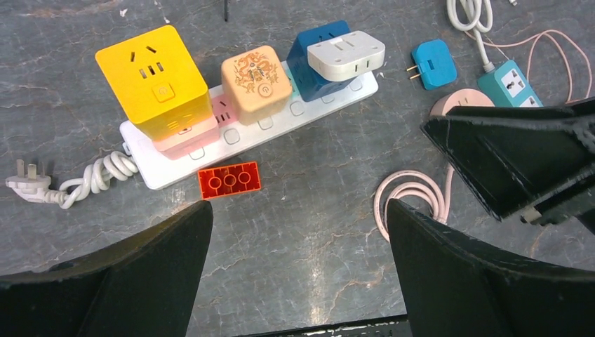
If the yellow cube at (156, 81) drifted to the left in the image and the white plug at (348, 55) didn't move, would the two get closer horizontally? No
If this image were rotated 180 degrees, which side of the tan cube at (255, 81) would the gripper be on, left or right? Left
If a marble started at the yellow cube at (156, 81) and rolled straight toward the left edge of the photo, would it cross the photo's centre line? No
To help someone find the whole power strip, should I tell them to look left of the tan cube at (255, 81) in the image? Yes
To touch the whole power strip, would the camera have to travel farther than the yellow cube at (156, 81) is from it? Yes
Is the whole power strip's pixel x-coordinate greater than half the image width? No
